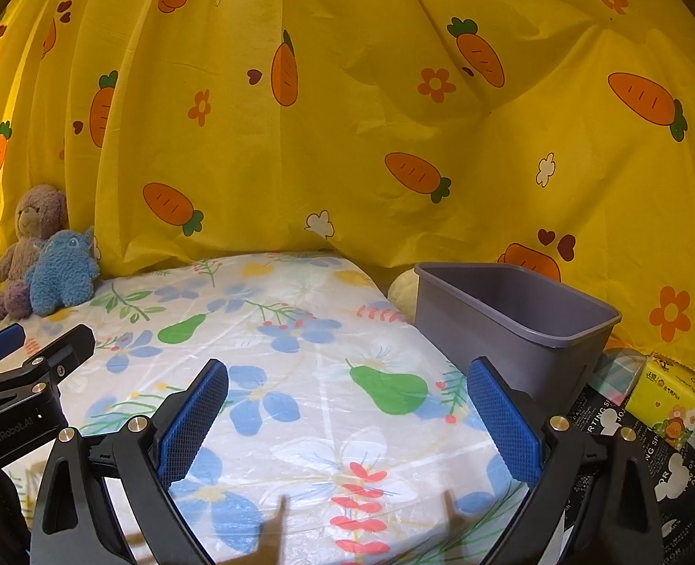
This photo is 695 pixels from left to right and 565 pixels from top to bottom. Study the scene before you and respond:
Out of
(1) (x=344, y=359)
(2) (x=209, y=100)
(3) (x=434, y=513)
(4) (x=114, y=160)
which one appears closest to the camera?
(3) (x=434, y=513)

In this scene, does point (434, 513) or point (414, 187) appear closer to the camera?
point (434, 513)

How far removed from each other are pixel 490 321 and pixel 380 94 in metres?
0.544

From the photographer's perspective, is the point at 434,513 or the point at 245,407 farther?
the point at 245,407

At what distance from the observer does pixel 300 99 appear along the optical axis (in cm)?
46.3

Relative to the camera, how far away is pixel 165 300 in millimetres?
436

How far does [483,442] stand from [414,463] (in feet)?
0.201

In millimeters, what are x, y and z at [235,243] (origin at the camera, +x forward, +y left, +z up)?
(586, 238, 84)

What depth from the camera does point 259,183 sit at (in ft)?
1.660

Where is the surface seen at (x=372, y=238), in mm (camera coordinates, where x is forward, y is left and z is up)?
(631, -55, 97)

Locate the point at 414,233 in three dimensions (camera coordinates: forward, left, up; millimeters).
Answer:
(665, -157, 116)

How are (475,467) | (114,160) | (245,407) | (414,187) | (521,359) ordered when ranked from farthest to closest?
(414,187) > (114,160) > (245,407) > (521,359) > (475,467)

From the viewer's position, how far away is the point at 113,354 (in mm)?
283

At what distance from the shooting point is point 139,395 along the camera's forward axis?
0.224 metres

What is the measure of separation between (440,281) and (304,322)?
0.186 m

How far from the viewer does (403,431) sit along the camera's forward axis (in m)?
0.213

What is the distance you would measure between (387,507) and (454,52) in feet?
2.367

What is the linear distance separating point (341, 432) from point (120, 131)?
0.614 metres

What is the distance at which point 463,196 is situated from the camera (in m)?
0.632

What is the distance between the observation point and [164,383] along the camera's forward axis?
248 millimetres

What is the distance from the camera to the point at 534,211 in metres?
0.467

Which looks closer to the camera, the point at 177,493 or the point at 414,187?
the point at 177,493

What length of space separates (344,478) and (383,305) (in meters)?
0.276
